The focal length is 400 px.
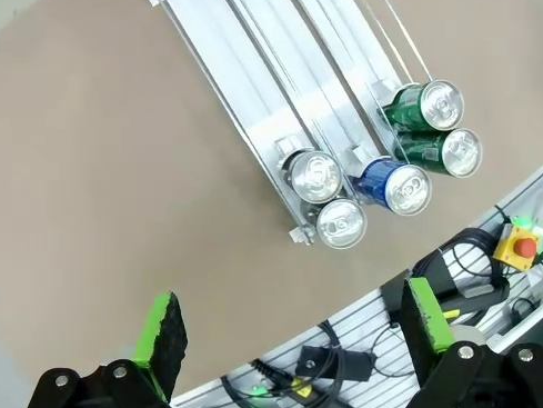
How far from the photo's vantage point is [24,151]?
1.569 feet

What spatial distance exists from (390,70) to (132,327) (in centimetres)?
50.5

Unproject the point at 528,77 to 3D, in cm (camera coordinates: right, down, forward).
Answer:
(40.8, -20.0, 52.5)

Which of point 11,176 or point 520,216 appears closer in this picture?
point 11,176

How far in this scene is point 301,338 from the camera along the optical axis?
0.72 metres

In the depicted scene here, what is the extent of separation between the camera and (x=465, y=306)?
26.87 inches

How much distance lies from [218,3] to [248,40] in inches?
2.51

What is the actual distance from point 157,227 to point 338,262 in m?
0.25

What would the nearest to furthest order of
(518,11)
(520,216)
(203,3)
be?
1. (203,3)
2. (518,11)
3. (520,216)

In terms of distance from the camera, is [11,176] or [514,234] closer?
[11,176]

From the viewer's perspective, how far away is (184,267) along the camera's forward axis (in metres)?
0.53

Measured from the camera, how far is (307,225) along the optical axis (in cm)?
51.9

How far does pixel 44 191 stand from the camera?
490 mm

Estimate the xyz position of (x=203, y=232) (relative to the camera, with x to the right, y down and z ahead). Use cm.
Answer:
(-8.9, 3.8, 52.0)

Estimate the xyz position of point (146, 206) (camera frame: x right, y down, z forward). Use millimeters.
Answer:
(-164, 3, 507)

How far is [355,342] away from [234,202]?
0.40 m

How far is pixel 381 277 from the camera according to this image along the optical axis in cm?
55.3

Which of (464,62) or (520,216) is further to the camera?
(520,216)

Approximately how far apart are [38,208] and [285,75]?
0.38m

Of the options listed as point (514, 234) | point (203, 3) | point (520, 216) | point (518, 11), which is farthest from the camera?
point (520, 216)

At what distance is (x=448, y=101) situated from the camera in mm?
376

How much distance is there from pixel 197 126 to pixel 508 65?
0.47m

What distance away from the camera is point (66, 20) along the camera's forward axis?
456mm
